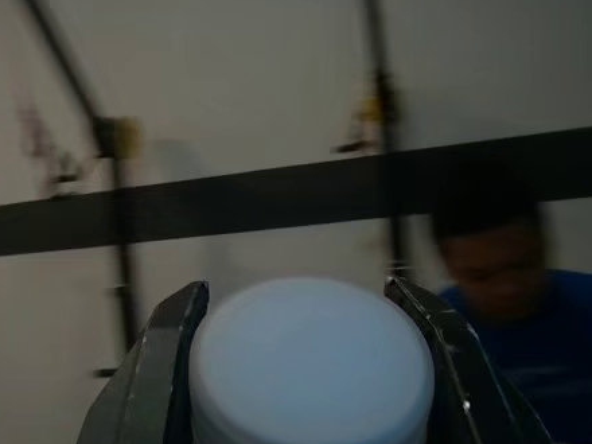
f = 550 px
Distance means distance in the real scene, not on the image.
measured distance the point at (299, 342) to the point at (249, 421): 0.015 metres
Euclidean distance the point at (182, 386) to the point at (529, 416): 0.046 metres
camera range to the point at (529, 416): 0.071 metres
